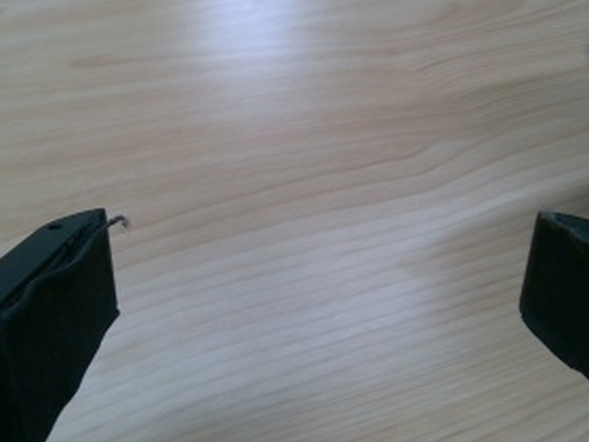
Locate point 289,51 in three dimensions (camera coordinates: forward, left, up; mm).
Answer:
(239, 3, 89)

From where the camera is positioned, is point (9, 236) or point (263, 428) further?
point (9, 236)

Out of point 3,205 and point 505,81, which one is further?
point 505,81

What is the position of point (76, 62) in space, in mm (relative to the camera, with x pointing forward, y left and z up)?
(224, 110, 80)

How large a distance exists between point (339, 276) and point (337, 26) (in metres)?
0.151

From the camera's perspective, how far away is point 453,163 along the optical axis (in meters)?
0.208

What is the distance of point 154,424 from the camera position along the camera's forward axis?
0.468 feet

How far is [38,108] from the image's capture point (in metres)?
0.207

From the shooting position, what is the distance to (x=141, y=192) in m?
0.187

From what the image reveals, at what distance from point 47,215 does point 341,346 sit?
12.6cm

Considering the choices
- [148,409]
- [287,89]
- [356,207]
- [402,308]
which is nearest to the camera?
[148,409]

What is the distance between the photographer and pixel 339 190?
0.195 meters

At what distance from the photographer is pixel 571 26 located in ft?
0.880

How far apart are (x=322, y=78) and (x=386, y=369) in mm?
143

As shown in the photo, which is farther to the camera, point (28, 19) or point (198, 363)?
point (28, 19)

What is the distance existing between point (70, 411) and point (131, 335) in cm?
3.0

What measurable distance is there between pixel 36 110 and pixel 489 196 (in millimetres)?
207

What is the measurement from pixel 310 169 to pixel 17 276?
0.144 meters

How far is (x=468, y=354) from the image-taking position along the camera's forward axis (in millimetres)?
162

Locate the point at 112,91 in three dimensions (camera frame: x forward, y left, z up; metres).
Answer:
(0.215, 0.088, 0.062)

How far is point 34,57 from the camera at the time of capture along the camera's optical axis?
22.4 centimetres

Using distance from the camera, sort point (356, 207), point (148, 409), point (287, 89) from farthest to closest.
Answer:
point (287, 89)
point (356, 207)
point (148, 409)

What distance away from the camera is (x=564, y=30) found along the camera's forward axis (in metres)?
0.265
